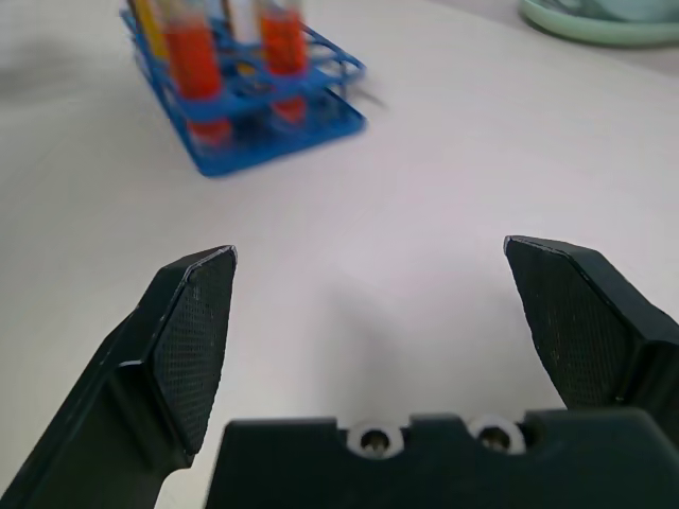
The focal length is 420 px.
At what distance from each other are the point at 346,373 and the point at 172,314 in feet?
0.353

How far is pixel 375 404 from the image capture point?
0.509 ft

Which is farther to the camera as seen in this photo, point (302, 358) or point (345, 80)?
point (345, 80)

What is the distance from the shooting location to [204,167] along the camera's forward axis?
262 mm

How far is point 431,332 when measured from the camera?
6.79 inches

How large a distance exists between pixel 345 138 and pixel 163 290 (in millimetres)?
237

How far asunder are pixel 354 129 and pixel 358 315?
0.521ft

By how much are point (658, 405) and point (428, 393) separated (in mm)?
100

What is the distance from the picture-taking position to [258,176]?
265 millimetres

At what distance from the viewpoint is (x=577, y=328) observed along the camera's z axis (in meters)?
0.075

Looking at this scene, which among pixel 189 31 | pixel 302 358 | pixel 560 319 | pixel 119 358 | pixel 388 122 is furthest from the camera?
pixel 388 122

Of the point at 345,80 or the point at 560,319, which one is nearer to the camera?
the point at 560,319

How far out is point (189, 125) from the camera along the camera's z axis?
258mm

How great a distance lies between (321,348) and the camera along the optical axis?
6.77 inches

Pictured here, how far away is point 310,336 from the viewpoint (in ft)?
0.577

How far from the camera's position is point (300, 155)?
278 mm

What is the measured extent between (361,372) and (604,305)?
0.109m

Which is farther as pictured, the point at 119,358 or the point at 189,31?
the point at 189,31

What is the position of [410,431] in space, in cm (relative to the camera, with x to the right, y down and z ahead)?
(1.0, 2.3, 5.6)

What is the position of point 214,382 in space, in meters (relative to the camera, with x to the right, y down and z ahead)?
(-0.024, 0.026, 0.084)

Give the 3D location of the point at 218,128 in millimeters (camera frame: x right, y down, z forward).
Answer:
(-73, -78, 262)

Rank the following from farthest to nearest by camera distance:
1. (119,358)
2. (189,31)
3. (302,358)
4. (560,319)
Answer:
1. (189,31)
2. (302,358)
3. (560,319)
4. (119,358)

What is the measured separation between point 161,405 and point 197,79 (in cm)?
23.2
